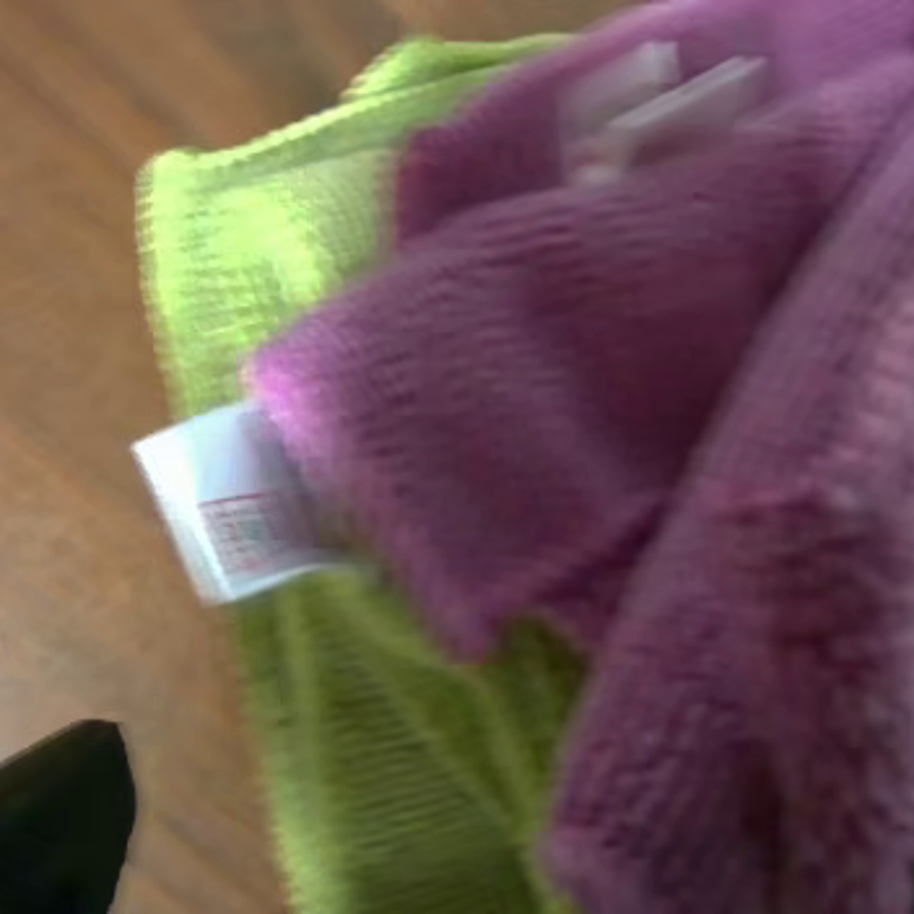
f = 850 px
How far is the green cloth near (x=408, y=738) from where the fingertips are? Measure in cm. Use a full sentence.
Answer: Right now, the green cloth is 4 centimetres from the gripper tips.
